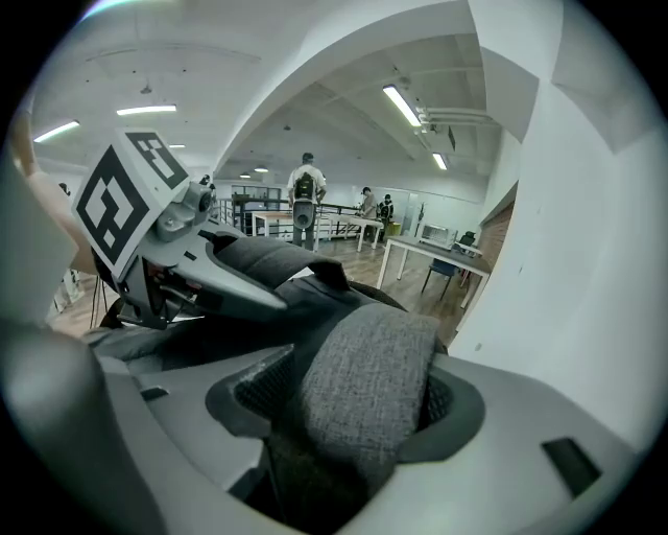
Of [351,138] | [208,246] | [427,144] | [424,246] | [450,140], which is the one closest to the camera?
[208,246]

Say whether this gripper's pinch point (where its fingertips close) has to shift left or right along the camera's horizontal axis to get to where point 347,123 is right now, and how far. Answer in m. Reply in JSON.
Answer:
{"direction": "right", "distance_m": 0.352}

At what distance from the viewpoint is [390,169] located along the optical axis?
204.87 inches

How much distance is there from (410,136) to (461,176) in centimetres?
233.1

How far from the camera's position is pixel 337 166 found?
5298 mm

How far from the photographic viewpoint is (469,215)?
426.7cm

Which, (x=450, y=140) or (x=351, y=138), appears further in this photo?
(x=351, y=138)

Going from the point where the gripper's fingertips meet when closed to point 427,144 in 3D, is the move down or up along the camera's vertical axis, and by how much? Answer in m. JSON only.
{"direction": "up", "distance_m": 3.023}

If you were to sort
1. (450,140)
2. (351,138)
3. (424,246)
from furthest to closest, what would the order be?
1. (351,138)
2. (450,140)
3. (424,246)

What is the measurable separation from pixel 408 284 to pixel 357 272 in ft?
3.167

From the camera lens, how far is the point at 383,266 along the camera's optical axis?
212.1 centimetres

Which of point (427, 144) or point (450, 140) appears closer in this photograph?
point (450, 140)

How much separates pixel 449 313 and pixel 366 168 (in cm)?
558.7

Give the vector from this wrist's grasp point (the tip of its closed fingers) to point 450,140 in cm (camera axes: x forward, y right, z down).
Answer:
(221.0, 246.5, -278.0)

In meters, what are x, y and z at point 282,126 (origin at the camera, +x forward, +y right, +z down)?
(3.291, -1.384, -3.850)

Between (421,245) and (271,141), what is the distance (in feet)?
17.325

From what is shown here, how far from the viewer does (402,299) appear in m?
2.184

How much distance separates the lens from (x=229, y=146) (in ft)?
8.566

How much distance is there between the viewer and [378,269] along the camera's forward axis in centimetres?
323.4

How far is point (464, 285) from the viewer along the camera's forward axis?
9.172ft

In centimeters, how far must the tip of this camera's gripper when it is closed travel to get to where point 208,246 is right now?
12.3

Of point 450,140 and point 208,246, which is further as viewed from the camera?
point 450,140

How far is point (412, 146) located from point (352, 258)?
4.222m

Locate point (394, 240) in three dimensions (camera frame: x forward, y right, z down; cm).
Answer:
(186.1, 74.2, -35.7)

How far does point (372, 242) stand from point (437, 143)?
333.5 centimetres

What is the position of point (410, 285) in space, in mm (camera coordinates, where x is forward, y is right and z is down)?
(2611, 1352, 280)

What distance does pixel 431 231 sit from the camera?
1.866 meters
